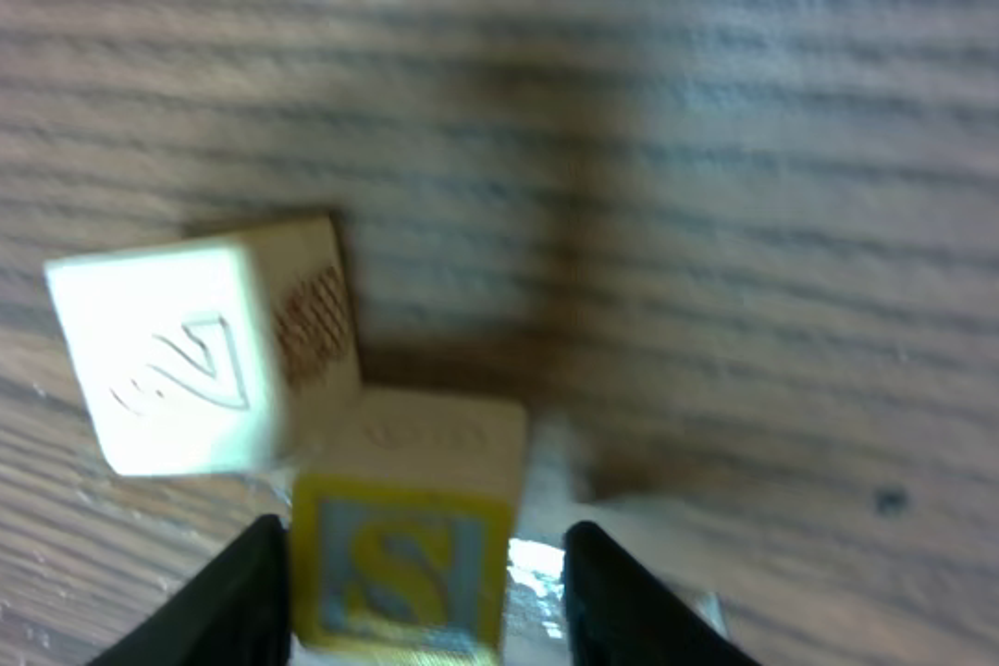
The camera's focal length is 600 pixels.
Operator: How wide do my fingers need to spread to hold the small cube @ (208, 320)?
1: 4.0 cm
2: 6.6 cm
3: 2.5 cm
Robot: 1
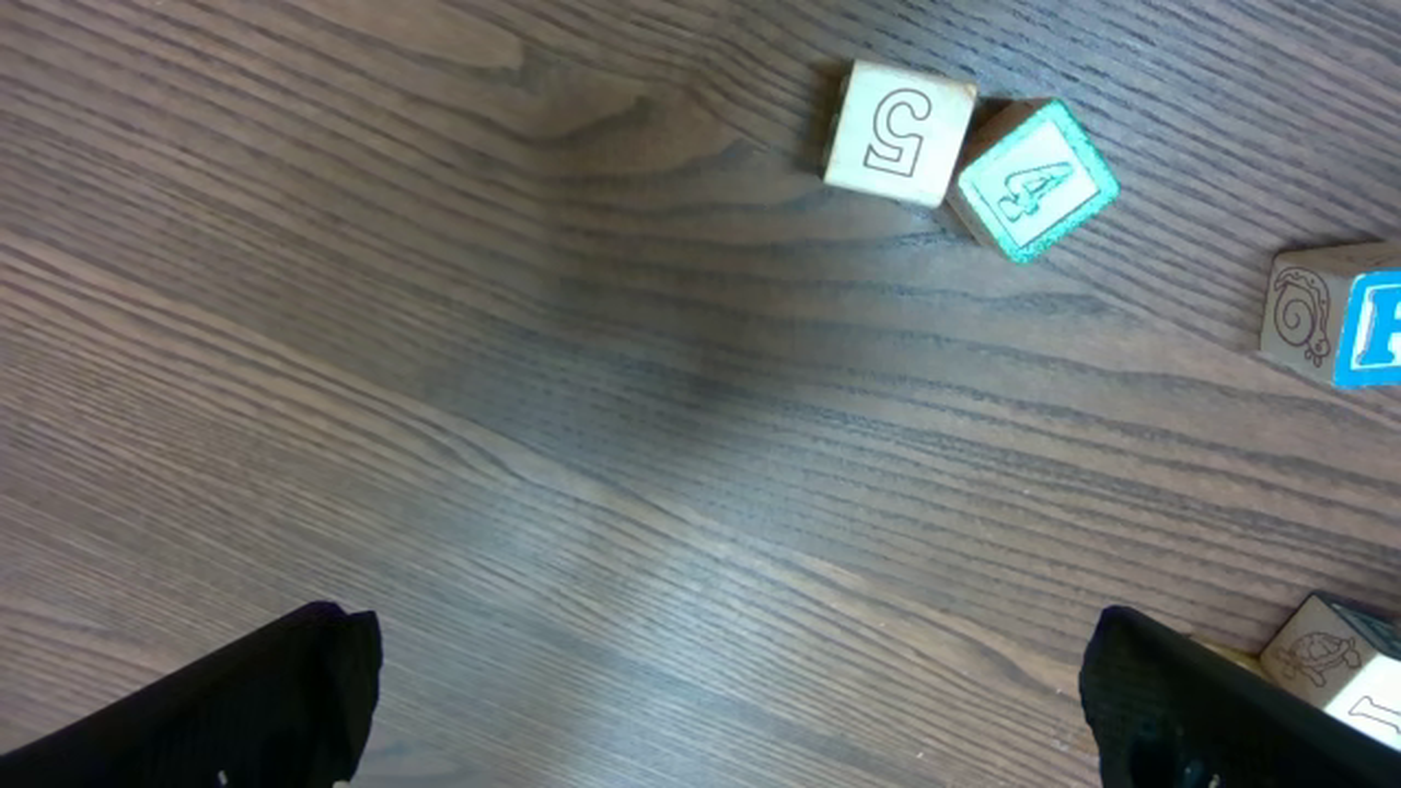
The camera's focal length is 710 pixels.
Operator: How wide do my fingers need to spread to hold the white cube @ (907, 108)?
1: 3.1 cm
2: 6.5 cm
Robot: 1
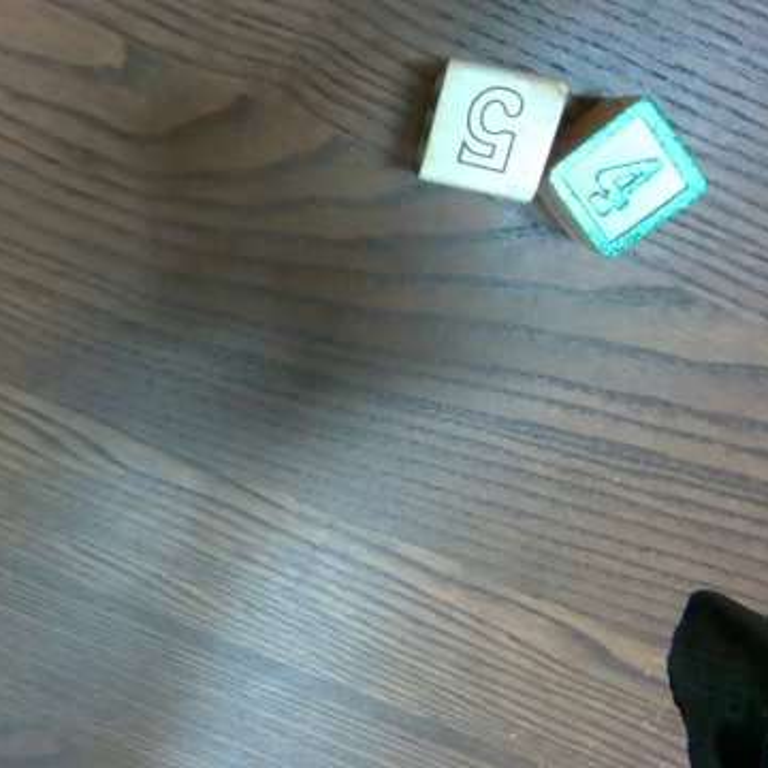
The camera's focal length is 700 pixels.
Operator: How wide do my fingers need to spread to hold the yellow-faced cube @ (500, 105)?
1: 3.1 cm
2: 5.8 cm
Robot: 1
